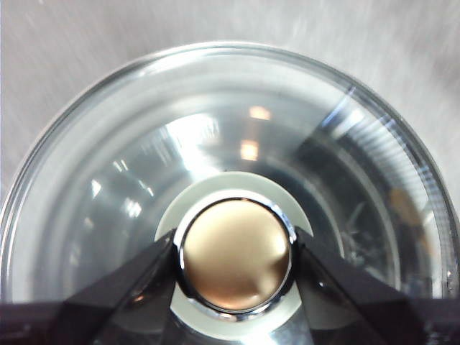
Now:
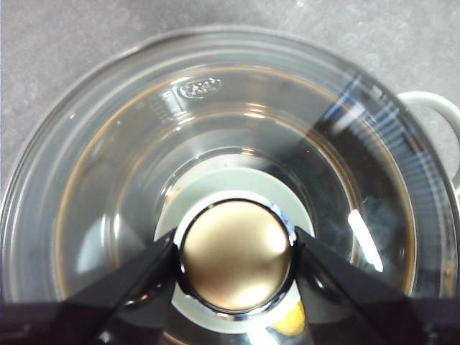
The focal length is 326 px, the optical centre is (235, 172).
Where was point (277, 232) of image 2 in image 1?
moved
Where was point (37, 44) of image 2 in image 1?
[47, 98]
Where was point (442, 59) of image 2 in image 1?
[410, 106]
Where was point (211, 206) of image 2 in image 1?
moved
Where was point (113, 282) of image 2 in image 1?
on the gripper
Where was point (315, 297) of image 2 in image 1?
on the gripper
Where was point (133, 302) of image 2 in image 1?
on the gripper
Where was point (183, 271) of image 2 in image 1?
moved
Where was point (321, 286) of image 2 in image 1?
on the gripper
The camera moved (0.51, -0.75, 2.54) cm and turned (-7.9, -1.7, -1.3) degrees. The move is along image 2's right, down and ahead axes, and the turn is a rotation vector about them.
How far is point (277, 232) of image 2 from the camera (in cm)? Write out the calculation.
Same point in image 1: it moved, so can't triangulate
Estimated depth ≈ 11.0 cm
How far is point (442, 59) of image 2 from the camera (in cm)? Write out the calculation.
Same point in image 1: (410, 106)
Lens distortion: small
Corrected for the turn = (410, 106) rotated by (7.9, 1.7, 1.3) degrees = (432, 60)
Shift in x = 432 - 442 = -10 px
Pixels from centre = 432 - 235 = 197 px
Depth = (focal length × move right - pixels from centre × move ahead) / shift = (326 × 0.51 - 197 × 2.54) / (-10) = (166.26 - 500.38) / (-10) = -334.12 / (-10) = 33.4 cm
